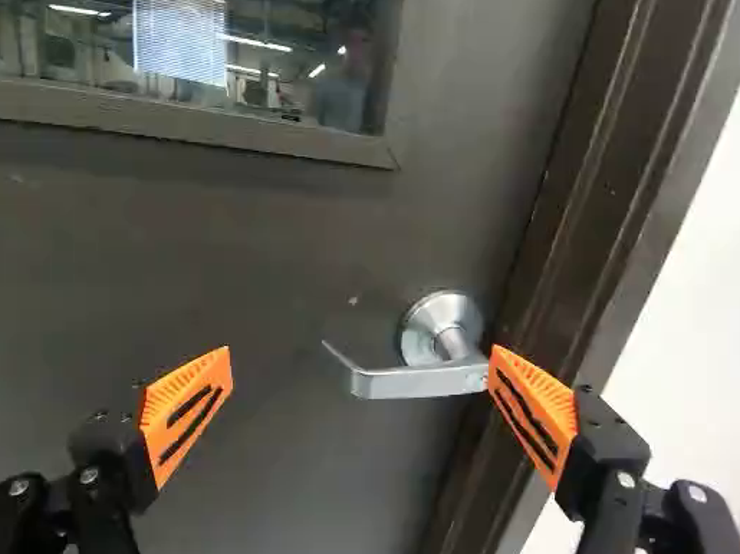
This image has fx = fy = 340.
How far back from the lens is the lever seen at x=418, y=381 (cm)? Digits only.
26.1

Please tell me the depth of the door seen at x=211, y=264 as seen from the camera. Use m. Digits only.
0.249

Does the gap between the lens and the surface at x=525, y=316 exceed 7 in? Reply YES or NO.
YES

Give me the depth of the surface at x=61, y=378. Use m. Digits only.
0.243

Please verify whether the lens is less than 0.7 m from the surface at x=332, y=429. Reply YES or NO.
YES

